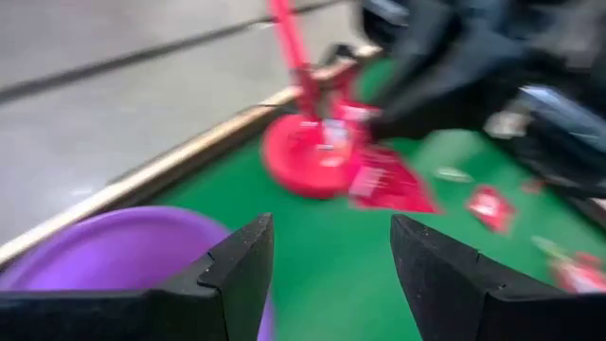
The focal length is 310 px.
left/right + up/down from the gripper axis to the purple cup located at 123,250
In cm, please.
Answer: 15.8 to the left, 8.8 down
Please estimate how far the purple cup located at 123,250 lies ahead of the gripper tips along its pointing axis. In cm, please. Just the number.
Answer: 11.4
